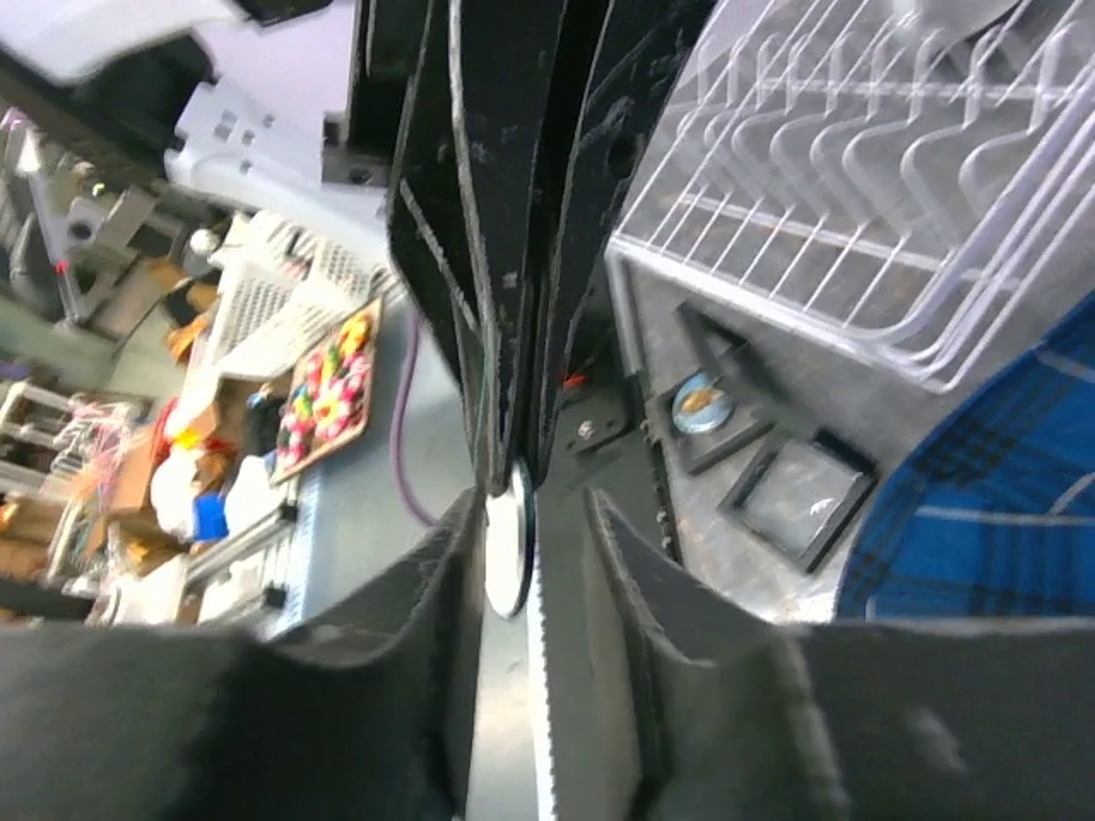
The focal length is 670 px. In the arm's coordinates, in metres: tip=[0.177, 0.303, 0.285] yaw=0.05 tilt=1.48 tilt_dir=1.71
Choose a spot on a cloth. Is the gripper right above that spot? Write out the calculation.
Cloth: pixel (979, 529)
Going straight down, the gripper lands at: (535, 505)
Offset right in the image ≈ 0.052 m
Offset up in the image ≈ 0.061 m (measured in the arm's xy plane; from this camera angle, the point appears below the landing spot)
Image right, in the arm's axes = (cos(yaw), sin(yaw)) = (cos(0.05), sin(0.05)) = (0.999, 0.050)
Image up, in the arm's axes = (-sin(yaw), cos(yaw)) = (-0.050, 0.999)
Move = offset right × image right + offset up × image up = 0.052 × (0.999, 0.050) + 0.061 × (-0.050, 0.999) = (0.049, 0.064) m
New position = tip + move = (0.177, 0.303) + (0.049, 0.064) = (0.226, 0.367) m
Distance to move = √(0.049² + 0.064²) = 0.081 m
Lined up (within 0.02 m)? 0.081 ≥ 0.02, so no
